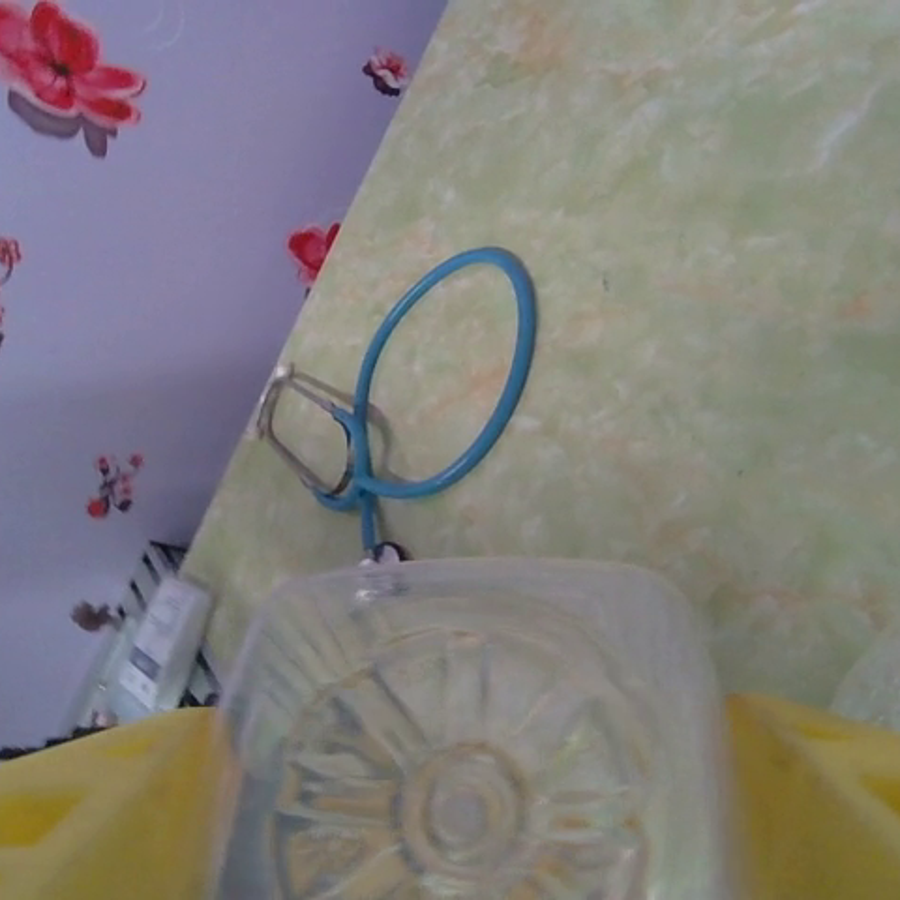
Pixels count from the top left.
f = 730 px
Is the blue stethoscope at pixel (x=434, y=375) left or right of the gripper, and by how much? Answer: 0.017 metres left.
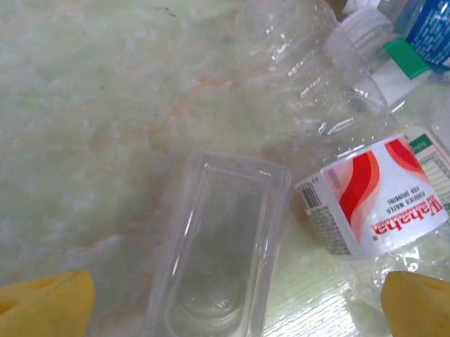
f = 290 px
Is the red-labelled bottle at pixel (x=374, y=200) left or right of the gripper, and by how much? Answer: 0.065 metres right.
